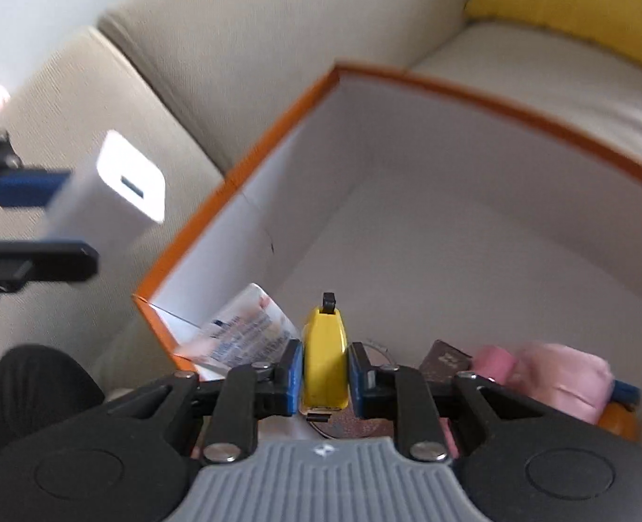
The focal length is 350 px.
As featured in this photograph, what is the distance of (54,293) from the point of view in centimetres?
32.7

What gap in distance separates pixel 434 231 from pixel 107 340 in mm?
408

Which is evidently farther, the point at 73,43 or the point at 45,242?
the point at 73,43

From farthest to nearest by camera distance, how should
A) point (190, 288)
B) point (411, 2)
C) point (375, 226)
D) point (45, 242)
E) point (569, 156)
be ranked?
point (411, 2)
point (375, 226)
point (190, 288)
point (569, 156)
point (45, 242)

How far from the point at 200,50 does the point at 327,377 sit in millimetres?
390

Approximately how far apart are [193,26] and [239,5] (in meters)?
0.063

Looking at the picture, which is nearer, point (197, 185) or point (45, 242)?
point (45, 242)

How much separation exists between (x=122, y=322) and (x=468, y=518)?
451 millimetres

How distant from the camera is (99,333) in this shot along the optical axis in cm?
38.0

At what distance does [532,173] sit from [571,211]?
40 mm

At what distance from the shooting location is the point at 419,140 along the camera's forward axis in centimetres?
25.7

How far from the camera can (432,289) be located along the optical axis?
10.00 inches

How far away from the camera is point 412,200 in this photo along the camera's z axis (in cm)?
29.5

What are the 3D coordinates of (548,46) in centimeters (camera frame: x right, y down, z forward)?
(33.8, -32.6, 36.9)

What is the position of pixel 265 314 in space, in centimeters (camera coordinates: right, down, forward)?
(-3.1, 2.9, 19.1)

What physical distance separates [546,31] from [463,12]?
0.168 metres

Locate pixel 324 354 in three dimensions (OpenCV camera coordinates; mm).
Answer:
(1, 32, 119)

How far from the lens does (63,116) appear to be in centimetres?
28.2

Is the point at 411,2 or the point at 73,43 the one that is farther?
the point at 411,2

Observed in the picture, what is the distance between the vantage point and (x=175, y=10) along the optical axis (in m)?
0.309

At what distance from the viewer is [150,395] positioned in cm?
7.4

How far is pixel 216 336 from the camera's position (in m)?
0.185

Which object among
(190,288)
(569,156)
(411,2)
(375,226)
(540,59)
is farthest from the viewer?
(411,2)
